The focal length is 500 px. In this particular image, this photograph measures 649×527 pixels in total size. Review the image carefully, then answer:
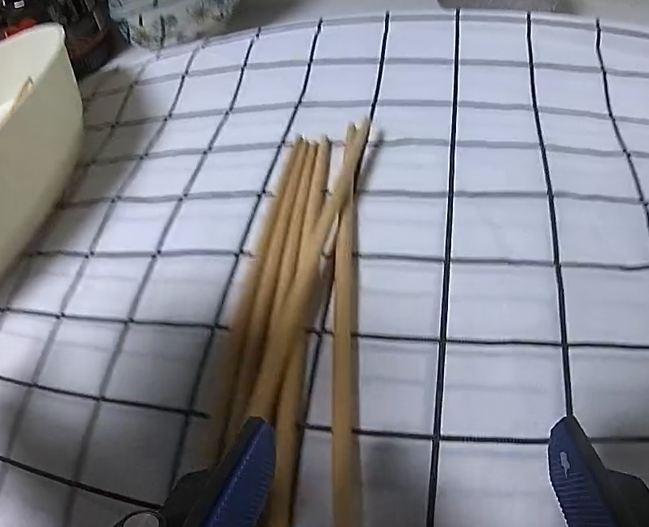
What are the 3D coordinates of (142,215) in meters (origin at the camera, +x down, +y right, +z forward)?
(-0.028, -0.102, 0.264)

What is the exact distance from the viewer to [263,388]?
178 mm

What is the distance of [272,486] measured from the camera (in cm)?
15.7

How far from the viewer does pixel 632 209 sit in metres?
0.200

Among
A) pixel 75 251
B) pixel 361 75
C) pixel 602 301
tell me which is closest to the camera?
pixel 602 301

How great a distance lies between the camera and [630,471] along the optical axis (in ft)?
0.438

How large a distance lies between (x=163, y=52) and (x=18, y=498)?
1.084 feet

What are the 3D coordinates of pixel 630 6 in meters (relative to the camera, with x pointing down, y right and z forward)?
(-0.253, 0.269, 0.356)

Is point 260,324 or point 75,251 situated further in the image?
point 75,251

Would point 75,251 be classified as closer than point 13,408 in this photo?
No

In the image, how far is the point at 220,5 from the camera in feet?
1.181

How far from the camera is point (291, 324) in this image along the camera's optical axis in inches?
7.66

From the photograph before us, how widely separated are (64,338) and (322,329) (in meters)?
0.132

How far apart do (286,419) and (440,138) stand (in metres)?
0.166

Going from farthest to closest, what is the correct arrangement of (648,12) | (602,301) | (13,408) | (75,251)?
1. (648,12)
2. (75,251)
3. (13,408)
4. (602,301)

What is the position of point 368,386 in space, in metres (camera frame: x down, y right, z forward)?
(0.045, 0.016, 0.177)

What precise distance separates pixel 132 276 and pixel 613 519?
0.745 ft

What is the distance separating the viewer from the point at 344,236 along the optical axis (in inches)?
8.66

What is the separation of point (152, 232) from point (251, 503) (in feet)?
0.615

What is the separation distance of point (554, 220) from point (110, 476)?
219 millimetres

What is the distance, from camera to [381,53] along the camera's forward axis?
30.3cm

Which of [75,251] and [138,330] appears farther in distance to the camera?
[75,251]

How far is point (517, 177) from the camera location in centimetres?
22.7
